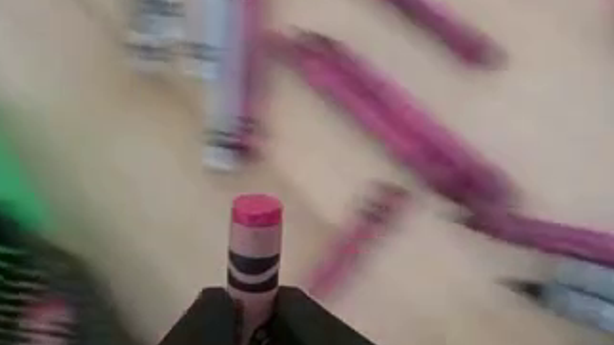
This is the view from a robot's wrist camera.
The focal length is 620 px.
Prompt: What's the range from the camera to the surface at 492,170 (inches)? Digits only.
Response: 7.9

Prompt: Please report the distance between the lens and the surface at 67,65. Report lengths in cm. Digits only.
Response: 27.2

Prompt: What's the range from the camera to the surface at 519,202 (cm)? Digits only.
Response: 19.8

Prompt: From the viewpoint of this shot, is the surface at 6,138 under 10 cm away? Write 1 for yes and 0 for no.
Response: 0

